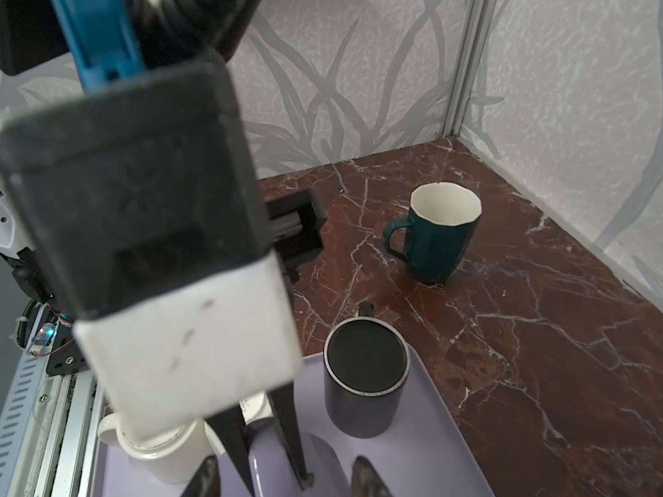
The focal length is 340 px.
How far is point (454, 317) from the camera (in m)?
0.450
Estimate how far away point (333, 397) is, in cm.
33.1
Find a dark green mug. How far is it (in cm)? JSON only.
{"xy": [438, 251], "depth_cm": 43.3}
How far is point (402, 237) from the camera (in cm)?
55.8
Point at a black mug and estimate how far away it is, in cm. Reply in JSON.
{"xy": [364, 351], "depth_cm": 32.0}
